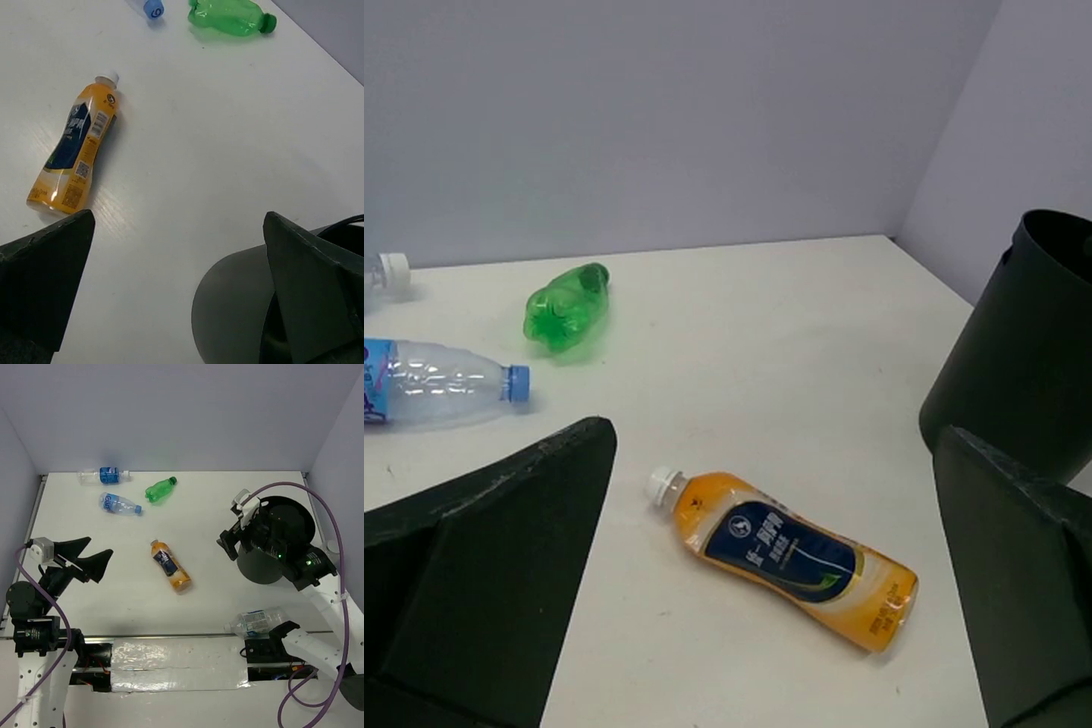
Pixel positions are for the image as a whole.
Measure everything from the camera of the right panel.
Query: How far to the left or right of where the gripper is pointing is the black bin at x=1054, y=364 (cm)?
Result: right by 23.2
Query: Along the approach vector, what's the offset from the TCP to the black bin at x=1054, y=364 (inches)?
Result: 10.0
